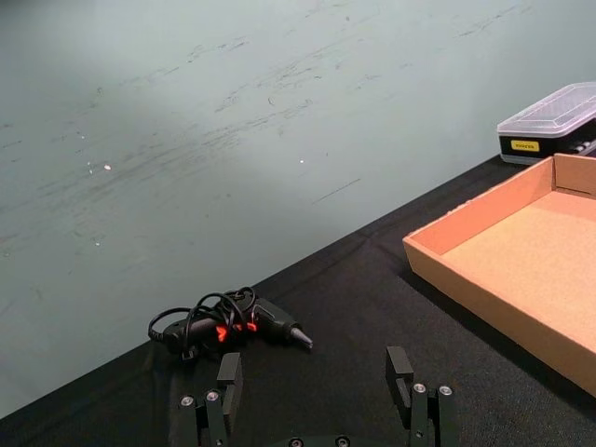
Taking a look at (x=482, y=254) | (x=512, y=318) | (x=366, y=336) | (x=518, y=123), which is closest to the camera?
(x=512, y=318)

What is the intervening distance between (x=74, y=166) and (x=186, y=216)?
0.20m

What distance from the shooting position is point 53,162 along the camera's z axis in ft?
1.94

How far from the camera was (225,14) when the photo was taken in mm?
601

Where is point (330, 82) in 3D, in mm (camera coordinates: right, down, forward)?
(58, -254, 687)

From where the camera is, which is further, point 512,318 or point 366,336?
point 366,336

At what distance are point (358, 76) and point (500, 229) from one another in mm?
443

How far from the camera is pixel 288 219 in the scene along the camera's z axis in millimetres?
743

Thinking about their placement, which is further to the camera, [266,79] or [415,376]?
[266,79]

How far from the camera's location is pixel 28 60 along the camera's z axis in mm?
543

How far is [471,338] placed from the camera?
0.27 meters

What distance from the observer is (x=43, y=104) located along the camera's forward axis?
56.5 cm

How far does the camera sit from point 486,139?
0.84 m

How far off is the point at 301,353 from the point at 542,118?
15.99 inches

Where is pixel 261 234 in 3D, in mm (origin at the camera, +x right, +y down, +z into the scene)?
(-76, 32, 735)

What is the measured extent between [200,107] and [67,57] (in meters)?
0.21

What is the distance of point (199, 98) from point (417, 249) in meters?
0.47

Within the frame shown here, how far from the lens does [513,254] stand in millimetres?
332

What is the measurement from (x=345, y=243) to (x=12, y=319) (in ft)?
2.00

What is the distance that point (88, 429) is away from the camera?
33.4 cm

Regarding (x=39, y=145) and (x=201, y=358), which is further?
(x=39, y=145)

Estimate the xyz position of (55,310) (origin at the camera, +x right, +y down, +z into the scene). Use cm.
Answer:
(-44.1, 16.8, 65.7)

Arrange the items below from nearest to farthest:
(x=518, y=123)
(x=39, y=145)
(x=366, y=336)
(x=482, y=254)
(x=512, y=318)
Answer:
(x=512, y=318) → (x=366, y=336) → (x=482, y=254) → (x=518, y=123) → (x=39, y=145)
